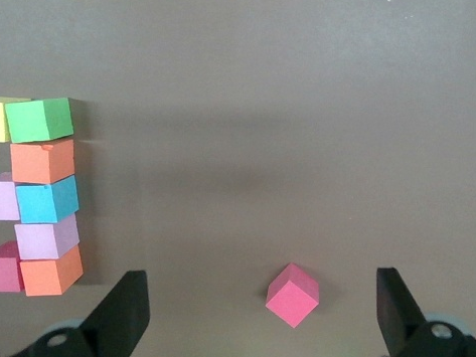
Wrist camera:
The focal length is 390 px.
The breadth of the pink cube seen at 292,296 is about 76 millimetres.
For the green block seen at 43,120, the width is 57 millimetres.
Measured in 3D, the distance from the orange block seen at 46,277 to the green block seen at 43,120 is 253 millimetres.
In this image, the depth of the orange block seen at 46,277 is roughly 611 millimetres.
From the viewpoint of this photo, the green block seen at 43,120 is 565 millimetres away.
